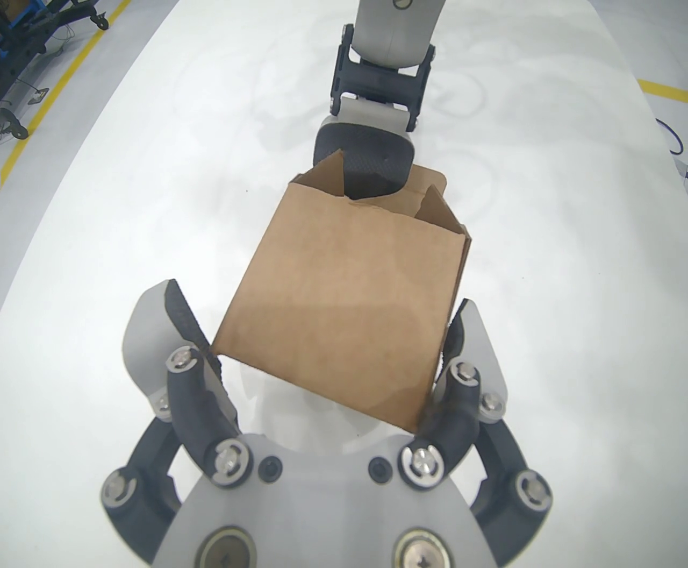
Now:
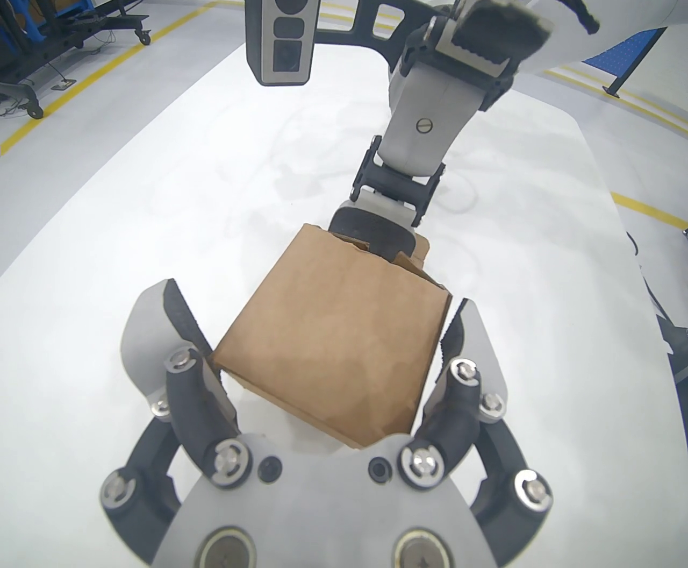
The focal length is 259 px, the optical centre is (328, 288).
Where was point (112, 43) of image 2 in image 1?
[72, 39]
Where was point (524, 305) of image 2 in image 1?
[546, 248]
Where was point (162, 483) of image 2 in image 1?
on the gripper
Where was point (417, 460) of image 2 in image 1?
on the gripper
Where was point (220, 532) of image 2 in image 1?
on the gripper
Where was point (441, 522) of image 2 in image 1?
on the gripper
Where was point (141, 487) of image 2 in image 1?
on the gripper
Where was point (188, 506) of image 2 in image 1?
on the gripper
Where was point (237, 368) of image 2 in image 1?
on the gripper
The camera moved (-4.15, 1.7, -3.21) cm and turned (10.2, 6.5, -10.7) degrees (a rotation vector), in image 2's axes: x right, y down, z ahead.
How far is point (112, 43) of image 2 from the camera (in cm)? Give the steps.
In image 1: (72, 39)
Lens distortion: too large to triangulate
Estimated depth ≈ 163.4 cm
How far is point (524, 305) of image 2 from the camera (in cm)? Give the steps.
In image 1: (546, 248)
Lens distortion: too large to triangulate
Estimated depth ≈ 22.4 cm
